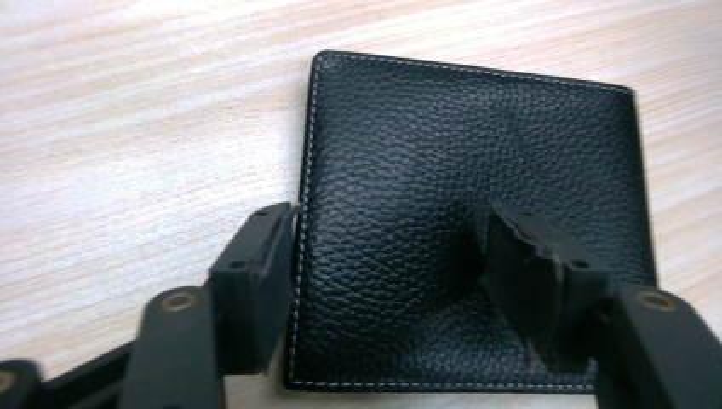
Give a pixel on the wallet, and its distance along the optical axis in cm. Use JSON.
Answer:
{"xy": [477, 224], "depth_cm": 10.8}

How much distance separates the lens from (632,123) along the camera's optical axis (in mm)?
136

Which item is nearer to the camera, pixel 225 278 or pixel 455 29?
pixel 225 278

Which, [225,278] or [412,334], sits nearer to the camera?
[225,278]

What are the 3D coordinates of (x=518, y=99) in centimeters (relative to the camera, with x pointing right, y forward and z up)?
(5.6, 13.0, 3.7)

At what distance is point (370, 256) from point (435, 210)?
0.084 ft

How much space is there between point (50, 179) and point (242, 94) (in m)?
0.060

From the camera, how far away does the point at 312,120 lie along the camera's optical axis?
11.7 cm

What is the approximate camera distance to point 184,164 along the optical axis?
0.112 meters

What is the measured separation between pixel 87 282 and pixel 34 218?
23mm

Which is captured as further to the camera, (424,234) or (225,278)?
(424,234)

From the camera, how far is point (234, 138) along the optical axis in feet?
0.382

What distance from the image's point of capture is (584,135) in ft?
0.429

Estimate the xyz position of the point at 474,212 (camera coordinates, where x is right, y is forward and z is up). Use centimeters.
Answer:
(3.5, 11.4, -0.2)

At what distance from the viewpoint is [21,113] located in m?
0.107

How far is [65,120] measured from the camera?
0.109 m

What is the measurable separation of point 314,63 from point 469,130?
56 millimetres

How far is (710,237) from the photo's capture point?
139 millimetres
